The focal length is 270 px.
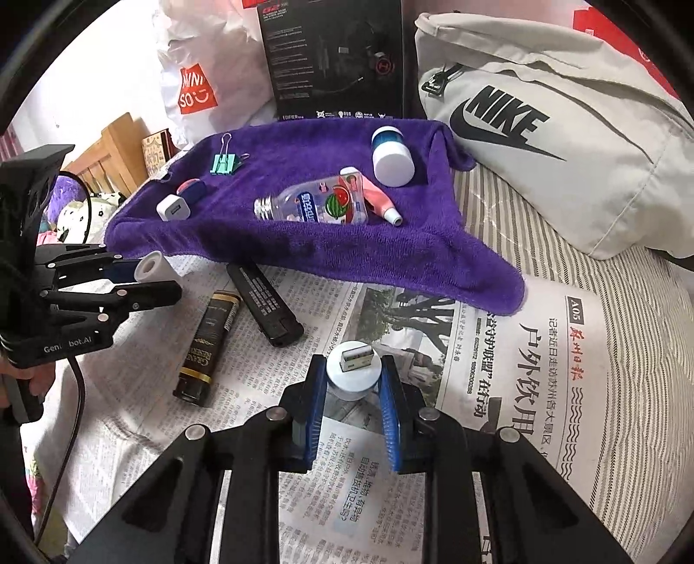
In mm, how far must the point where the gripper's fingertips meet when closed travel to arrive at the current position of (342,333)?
30

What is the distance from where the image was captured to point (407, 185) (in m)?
0.228

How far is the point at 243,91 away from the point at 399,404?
0.458 meters

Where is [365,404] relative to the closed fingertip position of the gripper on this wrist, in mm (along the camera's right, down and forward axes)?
(5, 20, 0)

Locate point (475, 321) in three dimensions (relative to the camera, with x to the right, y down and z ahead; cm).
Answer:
(7.4, 1.6, 14.9)

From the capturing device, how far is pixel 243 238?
0.170 m

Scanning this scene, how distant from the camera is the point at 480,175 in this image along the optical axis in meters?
0.247

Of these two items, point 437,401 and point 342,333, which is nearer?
point 437,401

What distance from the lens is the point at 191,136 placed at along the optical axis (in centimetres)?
35.1

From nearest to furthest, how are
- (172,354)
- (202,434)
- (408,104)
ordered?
1. (202,434)
2. (172,354)
3. (408,104)

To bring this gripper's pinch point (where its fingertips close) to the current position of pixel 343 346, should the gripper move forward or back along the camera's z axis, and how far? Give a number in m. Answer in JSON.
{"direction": "back", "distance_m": 0.018}

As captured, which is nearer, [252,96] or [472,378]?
[472,378]

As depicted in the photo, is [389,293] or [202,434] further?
[389,293]

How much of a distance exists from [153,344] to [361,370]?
16.4cm

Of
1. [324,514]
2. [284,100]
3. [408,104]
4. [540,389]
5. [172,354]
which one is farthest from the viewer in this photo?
[284,100]

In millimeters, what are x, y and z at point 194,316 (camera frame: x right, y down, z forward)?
(-116, 15, 170)

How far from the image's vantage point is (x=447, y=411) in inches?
4.81

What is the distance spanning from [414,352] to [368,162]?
0.677 feet

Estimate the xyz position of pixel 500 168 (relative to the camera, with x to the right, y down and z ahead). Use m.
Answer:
(0.151, -0.129, 0.220)

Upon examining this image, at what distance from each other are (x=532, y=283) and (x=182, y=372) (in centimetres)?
23.4

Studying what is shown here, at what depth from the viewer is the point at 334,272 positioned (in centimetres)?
17.3

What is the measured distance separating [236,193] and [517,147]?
284mm

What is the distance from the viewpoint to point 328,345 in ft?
0.496

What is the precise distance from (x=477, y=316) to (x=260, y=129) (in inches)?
13.50

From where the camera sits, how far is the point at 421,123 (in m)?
0.247

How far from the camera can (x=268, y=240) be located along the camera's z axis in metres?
0.166

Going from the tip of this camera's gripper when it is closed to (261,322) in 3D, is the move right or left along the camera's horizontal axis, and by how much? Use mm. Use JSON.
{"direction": "left", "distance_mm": 55}
